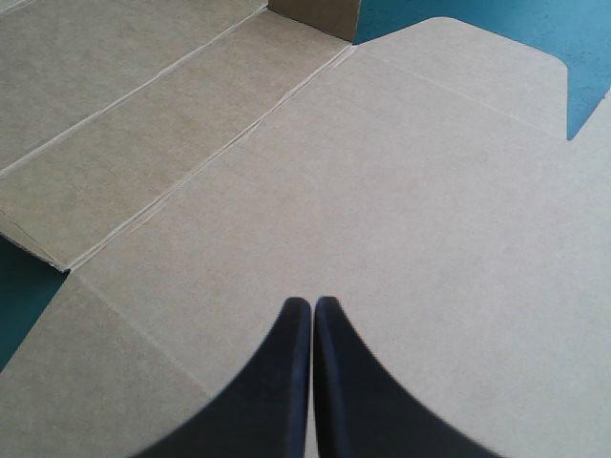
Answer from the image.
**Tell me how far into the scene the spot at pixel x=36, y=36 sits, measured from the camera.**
Somewhere near 410 millimetres.

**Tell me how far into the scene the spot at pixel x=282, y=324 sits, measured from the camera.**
Somewhere near 101 millimetres.

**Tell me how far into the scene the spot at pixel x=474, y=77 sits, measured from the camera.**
Somewhere near 382 millimetres.

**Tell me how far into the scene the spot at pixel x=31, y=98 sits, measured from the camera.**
Somewhere near 360 millimetres.

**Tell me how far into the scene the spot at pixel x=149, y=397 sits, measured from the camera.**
Somewhere near 227 millimetres.

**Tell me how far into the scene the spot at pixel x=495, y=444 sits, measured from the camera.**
Somewhere near 220 millimetres.

